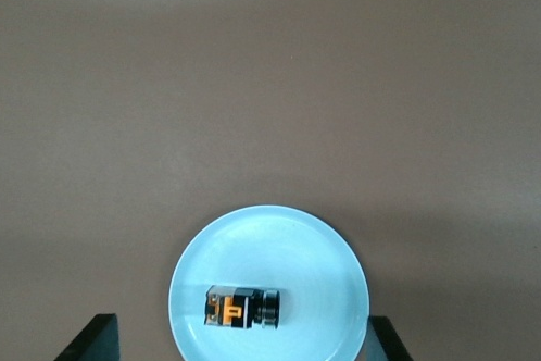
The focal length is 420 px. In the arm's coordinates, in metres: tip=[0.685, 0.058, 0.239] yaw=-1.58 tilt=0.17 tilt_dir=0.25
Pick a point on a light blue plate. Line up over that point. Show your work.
Light blue plate: pixel (259, 246)
Where the gripper would land: (270, 263)
Error right in the image ≈ -0.010 m
Error up in the image ≈ 0.016 m
Image right, in the arm's axes = (cos(yaw), sin(yaw)) = (cos(-1.58), sin(-1.58)) = (-0.009, -1.000)
Image up, in the arm's axes = (-sin(yaw), cos(yaw)) = (1.000, -0.009)
Move = error right × image right + error up × image up = -0.010 × (-0.009, -1.000) + 0.016 × (1.000, -0.009) = (0.016, 0.010) m
New position = tip + move = (0.685, 0.058) + (0.016, 0.010) = (0.701, 0.068) m
Distance to move = √(0.016² + 0.010²) = 0.019 m
Lined up to begin with (within 0.02 m)? 0.019 < 0.02, so yes
